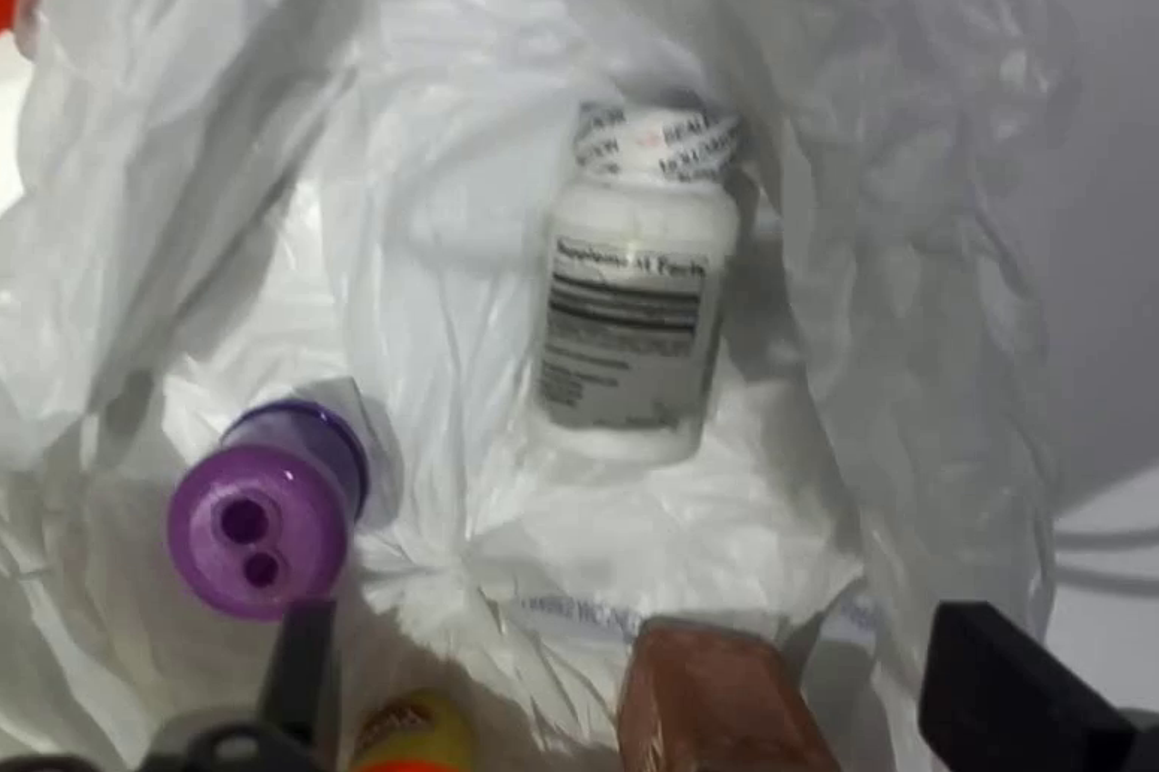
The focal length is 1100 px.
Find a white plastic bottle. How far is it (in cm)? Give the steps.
Position in the image: (647, 218)
Edges: (620, 462), (657, 107)
Apparent size = √((657 - 620)² + (462 - 107)²) = 357 px
Actual size ≈ 8.3 cm
Distance from the camera = focal length × actual size / apparent size = 1100 × 8.3 / 357 = 25.6 cm
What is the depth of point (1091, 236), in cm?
30.0
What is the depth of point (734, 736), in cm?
27.3
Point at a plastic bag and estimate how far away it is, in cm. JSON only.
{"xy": [302, 99], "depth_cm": 27.3}
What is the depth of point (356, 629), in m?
0.33
